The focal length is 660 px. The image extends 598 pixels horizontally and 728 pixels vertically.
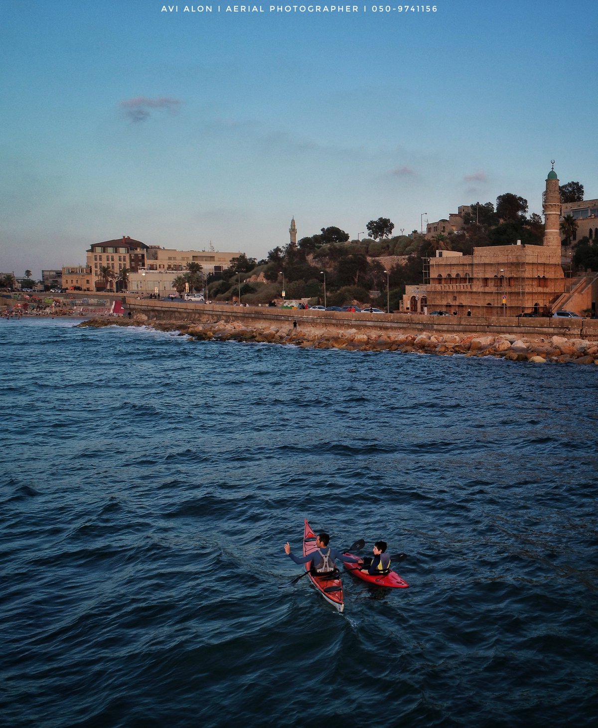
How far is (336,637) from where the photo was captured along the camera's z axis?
40.6 feet

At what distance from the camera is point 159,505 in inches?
755

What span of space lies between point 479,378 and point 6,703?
1439 inches

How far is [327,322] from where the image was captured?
238 ft

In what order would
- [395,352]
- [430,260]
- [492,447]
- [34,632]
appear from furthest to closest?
[430,260] → [395,352] → [492,447] → [34,632]

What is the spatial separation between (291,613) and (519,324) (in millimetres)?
47965

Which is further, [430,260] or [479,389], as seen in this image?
[430,260]

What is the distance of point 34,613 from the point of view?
44.0 ft

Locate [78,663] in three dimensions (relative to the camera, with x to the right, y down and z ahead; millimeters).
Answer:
(-3917, 5319, 11688)

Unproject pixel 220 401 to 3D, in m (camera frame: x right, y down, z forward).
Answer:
(-4.40, 2.10, 36.91)

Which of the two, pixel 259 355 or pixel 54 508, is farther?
pixel 259 355

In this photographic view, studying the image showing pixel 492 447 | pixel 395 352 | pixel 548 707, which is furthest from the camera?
pixel 395 352

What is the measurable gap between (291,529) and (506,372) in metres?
31.8

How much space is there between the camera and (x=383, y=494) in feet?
65.3

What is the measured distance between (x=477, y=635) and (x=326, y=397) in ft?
83.2

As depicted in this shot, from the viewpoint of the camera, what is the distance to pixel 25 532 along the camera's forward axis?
57.0ft

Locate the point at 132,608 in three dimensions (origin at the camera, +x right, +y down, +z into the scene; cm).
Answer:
(-342, 501, 1350)

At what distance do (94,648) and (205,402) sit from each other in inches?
971

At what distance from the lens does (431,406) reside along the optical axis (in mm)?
33875

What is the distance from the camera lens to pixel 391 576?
14.0 meters

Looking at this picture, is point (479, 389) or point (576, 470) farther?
point (479, 389)

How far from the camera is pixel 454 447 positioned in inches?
990

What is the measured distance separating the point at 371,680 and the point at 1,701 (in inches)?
238
